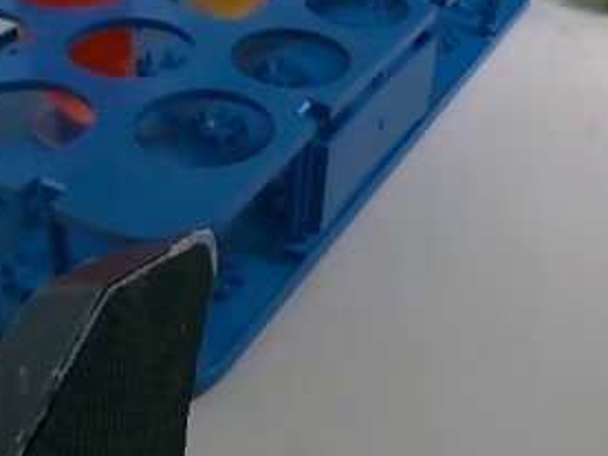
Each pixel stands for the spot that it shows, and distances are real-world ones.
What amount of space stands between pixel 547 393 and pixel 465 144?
0.096 meters

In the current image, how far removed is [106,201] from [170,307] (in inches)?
2.87

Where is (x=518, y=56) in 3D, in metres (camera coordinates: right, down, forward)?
(0.078, -0.062, 0.305)

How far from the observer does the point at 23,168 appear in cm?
16.5

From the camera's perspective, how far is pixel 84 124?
19.2 centimetres

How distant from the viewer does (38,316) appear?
0.249ft

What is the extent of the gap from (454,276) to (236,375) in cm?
6.0

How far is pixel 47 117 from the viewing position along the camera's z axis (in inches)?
7.75

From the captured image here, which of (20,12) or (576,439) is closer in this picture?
(576,439)

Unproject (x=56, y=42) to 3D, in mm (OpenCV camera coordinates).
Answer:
(-55, -42, 201)

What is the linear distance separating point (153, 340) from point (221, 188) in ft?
0.263

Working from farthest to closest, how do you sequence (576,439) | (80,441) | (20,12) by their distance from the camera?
(20,12) > (576,439) > (80,441)

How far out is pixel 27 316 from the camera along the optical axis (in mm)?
76

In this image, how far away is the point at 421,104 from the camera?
250mm

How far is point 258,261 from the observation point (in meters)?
0.209

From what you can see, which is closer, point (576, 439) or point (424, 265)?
point (576, 439)

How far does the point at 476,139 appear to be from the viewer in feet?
0.860

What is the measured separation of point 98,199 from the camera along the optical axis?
6.29 inches

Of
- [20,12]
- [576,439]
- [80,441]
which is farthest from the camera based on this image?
[20,12]

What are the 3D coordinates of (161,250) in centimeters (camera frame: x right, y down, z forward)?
(-1.4, 0.2, 9.1)

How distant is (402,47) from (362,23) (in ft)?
0.069

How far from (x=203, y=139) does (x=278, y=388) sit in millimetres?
59

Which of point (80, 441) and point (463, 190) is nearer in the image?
point (80, 441)
